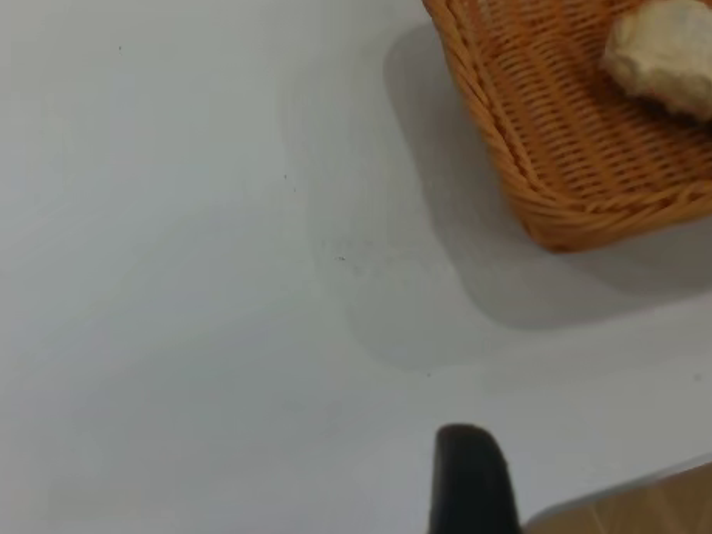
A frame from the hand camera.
From the camera, how far is the basket at (540,126)? (in centimetres)
50.8
Could you estimate how far pixel (167,28) is from the camera? (in centimetres)
55.6
Which one is closer up, pixel (356,123) or pixel (110,531)?
pixel (110,531)
Depth of pixel (705,355) from the viewer? (in centimetres)
46.1
If you measured from the camera, would pixel (237,85) or pixel (284,397) be closer?
pixel (284,397)
